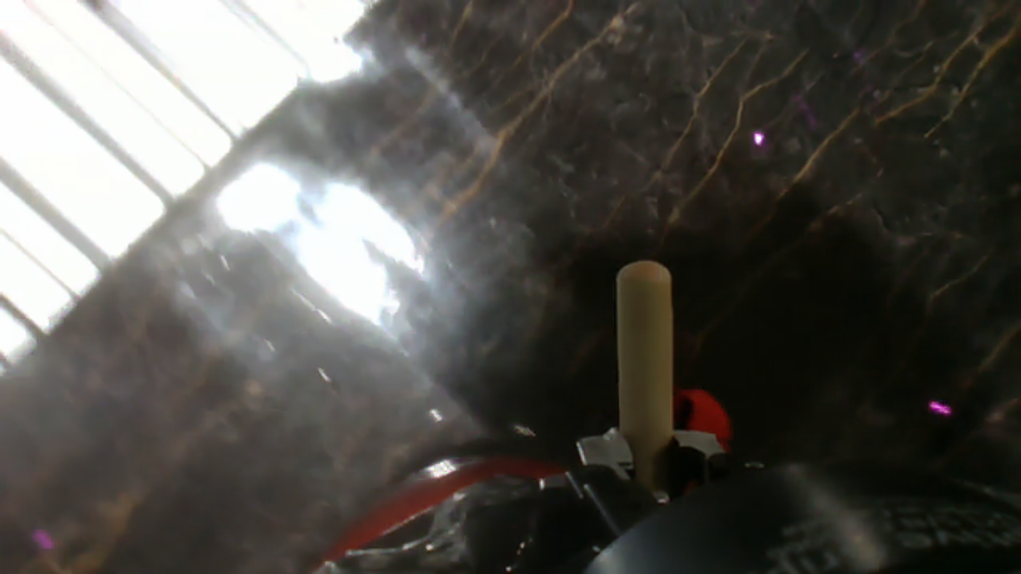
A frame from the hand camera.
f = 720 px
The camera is 0.365 metres above the tabletop.
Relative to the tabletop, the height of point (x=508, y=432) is 0.000 metres.
